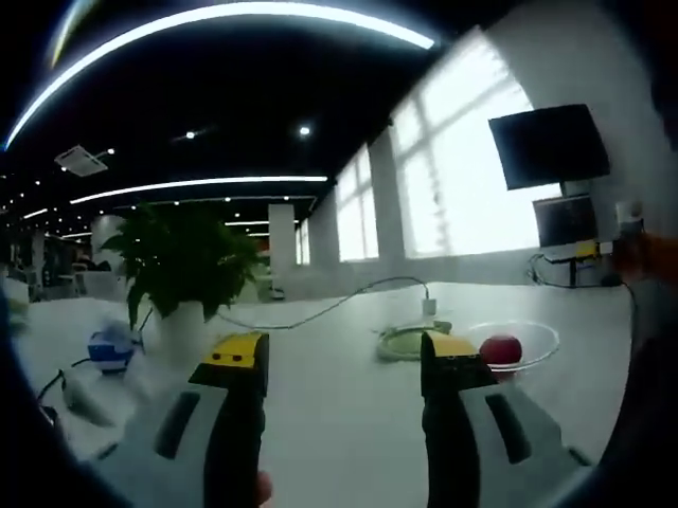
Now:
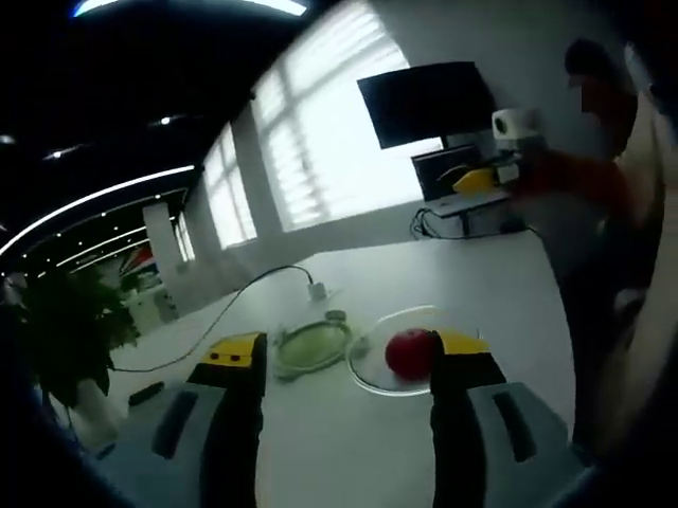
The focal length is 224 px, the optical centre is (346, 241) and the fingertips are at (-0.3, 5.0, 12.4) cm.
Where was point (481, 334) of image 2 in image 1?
[554, 356]
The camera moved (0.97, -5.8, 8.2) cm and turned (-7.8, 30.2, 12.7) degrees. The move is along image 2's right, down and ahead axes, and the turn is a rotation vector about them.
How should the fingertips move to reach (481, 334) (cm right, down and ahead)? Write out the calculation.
Same point in image 1: (554, 356)
Lens distortion: too large to triangulate
Estimated depth ≈ 27.1 cm
Right of the camera ≈ 20.3 cm
Down from the camera ≈ 14.0 cm
From the fingertips = (right, down, depth) − fingertips = (20.3, 14.0, 27.1) − (-0.3, 5.0, 12.4) = (20.6, 9.0, 14.7) cm
Between the fingers? no
